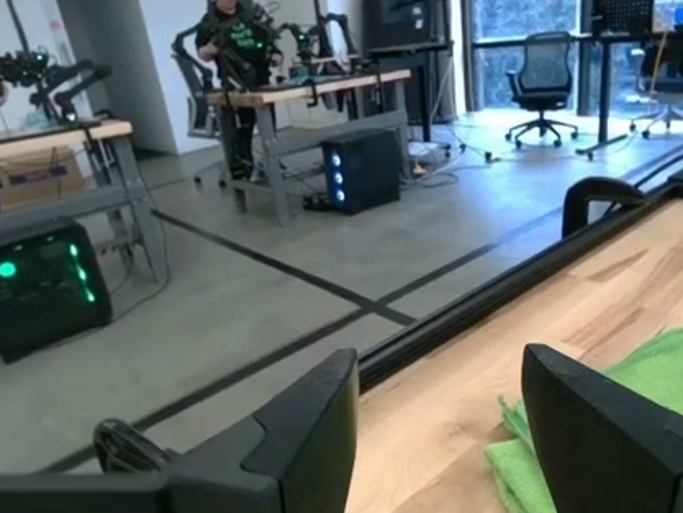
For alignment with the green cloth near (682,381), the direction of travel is right.
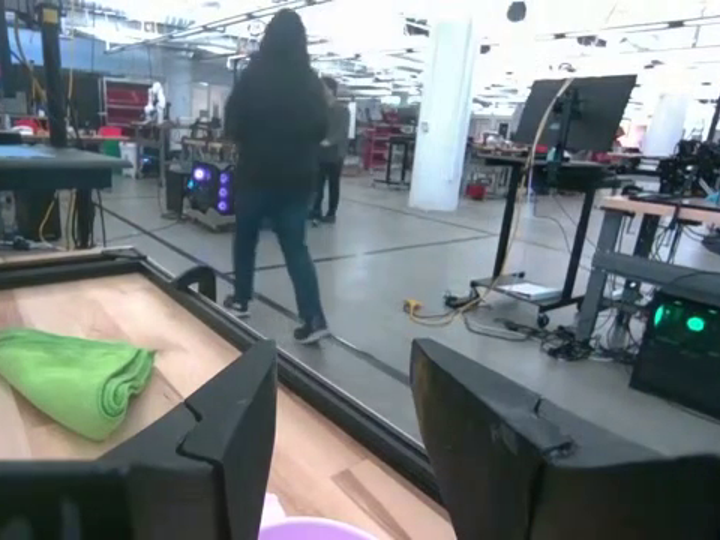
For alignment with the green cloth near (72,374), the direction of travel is left.
